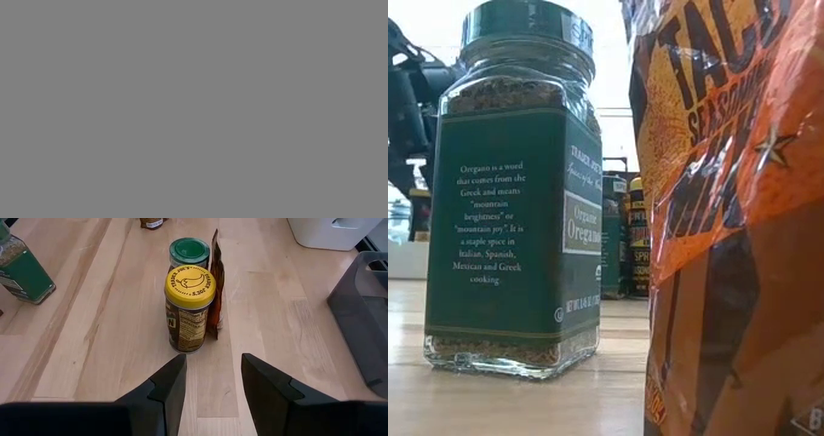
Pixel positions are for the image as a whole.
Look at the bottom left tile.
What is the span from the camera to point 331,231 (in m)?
0.375

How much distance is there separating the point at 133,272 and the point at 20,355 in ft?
0.646

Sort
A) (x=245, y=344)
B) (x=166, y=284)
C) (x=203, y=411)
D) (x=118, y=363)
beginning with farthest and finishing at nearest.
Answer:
1. (x=245, y=344)
2. (x=118, y=363)
3. (x=203, y=411)
4. (x=166, y=284)

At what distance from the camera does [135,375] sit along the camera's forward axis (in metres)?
0.240

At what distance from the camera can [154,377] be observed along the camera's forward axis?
0.075 m

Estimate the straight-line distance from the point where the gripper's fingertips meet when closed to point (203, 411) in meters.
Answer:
0.136

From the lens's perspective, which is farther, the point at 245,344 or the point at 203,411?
the point at 245,344

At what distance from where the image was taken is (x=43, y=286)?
0.282m

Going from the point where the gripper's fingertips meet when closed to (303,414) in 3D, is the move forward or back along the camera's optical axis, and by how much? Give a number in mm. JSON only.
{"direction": "back", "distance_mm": 54}

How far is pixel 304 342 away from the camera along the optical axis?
0.928 feet

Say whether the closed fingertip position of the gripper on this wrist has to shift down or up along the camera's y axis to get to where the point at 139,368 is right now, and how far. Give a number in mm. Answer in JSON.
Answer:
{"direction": "down", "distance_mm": 32}

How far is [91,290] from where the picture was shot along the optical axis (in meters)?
0.309

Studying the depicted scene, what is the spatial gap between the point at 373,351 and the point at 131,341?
0.307 meters

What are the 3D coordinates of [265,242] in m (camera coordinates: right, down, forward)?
(0.149, -0.183, 0.414)

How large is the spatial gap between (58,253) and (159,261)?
0.181 m

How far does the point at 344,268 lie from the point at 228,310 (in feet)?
0.883

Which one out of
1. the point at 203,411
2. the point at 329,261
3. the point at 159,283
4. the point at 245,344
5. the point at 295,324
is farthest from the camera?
the point at 329,261

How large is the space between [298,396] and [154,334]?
9.02 inches

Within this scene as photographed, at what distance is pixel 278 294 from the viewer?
0.332 meters

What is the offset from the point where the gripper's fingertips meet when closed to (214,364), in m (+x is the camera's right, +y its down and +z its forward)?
(0.015, 0.029, 0.145)

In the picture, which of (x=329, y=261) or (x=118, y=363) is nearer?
(x=118, y=363)

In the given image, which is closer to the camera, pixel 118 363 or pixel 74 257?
pixel 118 363

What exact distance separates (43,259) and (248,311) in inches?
14.23

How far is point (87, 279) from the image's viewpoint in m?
0.320

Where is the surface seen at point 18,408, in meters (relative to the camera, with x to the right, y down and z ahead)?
(-0.032, 0.015, 0.035)

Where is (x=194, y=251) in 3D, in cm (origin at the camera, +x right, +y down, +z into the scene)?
(0.0, -8.4, 21.3)

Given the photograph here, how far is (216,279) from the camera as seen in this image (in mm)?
197
